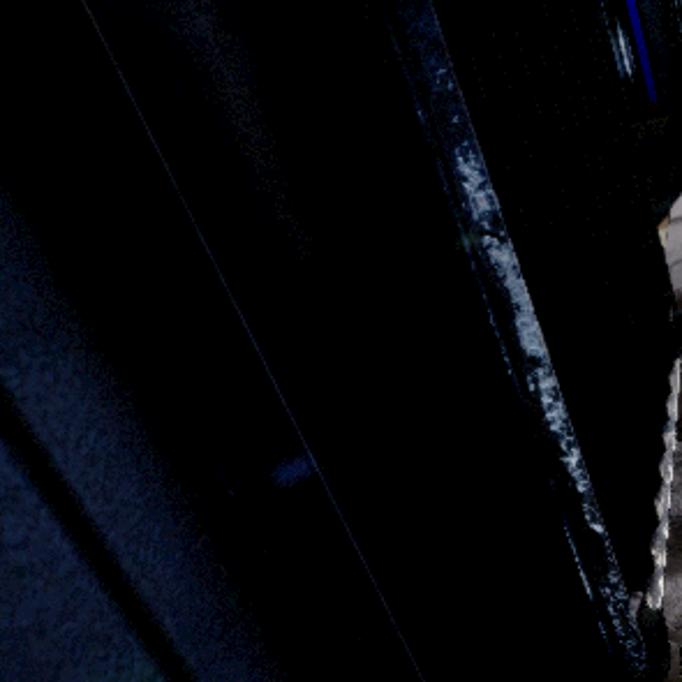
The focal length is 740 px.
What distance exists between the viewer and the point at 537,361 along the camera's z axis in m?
3.71

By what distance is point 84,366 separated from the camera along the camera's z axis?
5.51ft

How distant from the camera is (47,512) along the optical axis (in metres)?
1.55

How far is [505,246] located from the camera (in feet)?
11.4

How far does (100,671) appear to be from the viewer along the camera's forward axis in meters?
1.59

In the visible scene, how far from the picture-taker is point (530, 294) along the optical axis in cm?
399

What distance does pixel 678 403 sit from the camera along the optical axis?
22.9ft

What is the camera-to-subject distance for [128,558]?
1693 mm

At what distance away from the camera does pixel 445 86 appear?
3221 millimetres
